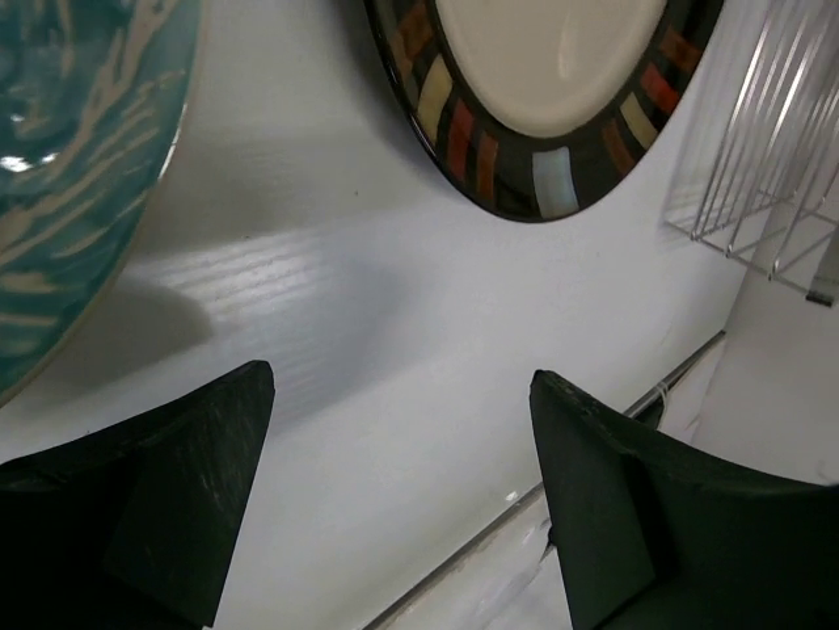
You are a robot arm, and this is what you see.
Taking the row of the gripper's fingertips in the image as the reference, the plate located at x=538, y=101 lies above it.
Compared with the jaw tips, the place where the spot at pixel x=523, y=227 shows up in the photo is higher.
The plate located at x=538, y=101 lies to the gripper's right.
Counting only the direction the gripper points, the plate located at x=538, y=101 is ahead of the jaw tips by 11.4 centimetres.
